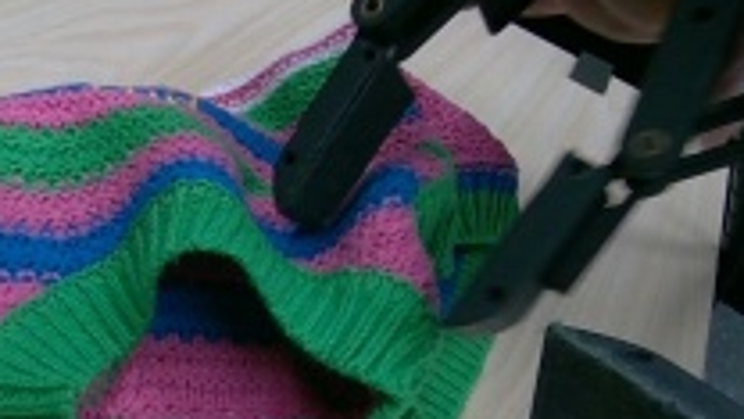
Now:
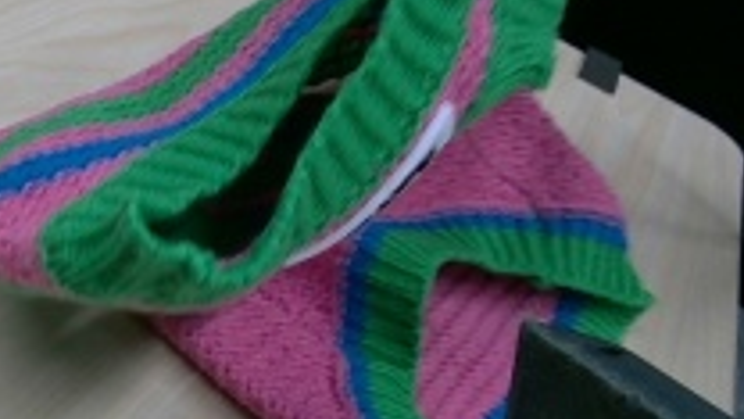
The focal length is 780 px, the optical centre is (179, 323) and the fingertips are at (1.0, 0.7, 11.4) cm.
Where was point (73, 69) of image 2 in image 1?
[86, 60]
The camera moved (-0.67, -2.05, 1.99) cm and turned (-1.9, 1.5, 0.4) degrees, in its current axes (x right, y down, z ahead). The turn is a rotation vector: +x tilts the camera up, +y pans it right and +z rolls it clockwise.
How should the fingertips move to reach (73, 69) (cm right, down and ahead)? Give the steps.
Same point in image 1: (86, 60)
Lens distortion: small
Corrected for the turn = (86, 60) rotated by (1.9, -1.5, -0.4) degrees = (62, 31)
Shift in y = 31 - 69 = -38 px
Pixels from centre = 31 - 323 = -292 px
Depth = (focal length * move down - pixels from centre * move ahead) / shift = (780 * (-2.05) - (-292) * 1.99) / (-38) = (-1599 - (-581.08)) / (-38) = -1017.92 / (-38) = 26.8 cm
Right of the camera = (x - centre x) * depth / focal length = (73 - 179) * 26.8 / 780 = -3.6 cm
Down from the camera = (y - centre y) * depth / focal length = (69 - 323) * 26.8 / 780 = -8.7 cm
Offset = (right, down, depth) - fingertips = (-3.6, -8.7, 26.8) - (1.0, 0.7, 11.4) = (-4.6, -9.4, 15.4) cm
If I closed now, would that point be between the fingertips? no
